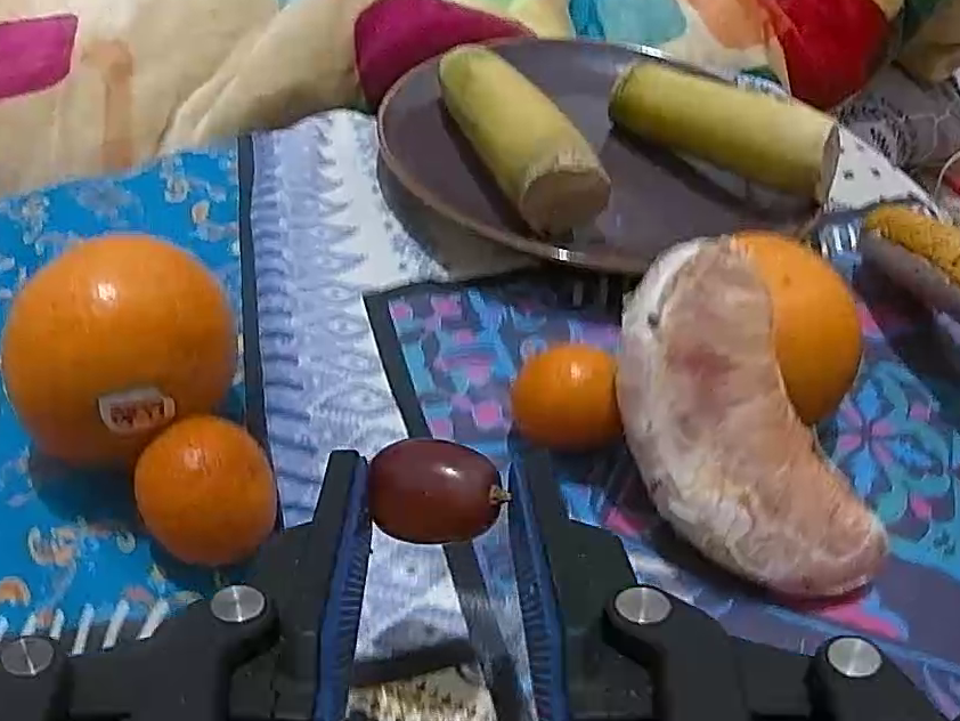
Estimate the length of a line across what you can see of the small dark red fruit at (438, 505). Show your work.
Physical span ≈ 1.8 cm
Edge pixels: (438, 439), (438, 544)
Span in pixels = 544 − 439 = 105 px
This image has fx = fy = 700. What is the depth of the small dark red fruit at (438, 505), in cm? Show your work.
Depth = focal length × physical span ÷ span in pixels = 700 × 1.8 ÷ 105 = 12.0 cm
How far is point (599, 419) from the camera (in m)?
0.176
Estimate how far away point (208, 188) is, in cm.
28.7
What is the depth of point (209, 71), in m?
0.461
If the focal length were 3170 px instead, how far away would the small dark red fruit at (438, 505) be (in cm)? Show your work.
Depth = focal length × physical span ÷ span in pixels = 3170 × 1.8 ÷ 105 = 54.3 cm
